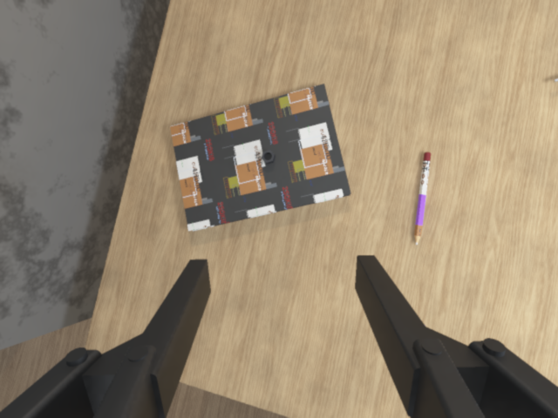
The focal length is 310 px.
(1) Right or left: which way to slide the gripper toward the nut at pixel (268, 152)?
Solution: Left!
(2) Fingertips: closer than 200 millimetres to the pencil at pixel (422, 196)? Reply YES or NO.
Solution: NO
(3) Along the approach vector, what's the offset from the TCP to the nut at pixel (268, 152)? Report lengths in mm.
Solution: Approximately 298 millimetres.
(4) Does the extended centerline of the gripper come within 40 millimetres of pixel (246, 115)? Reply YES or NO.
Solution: NO
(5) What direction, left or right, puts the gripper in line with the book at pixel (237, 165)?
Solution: From what I can see, left.
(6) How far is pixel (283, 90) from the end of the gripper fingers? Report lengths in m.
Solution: approx 0.363 metres
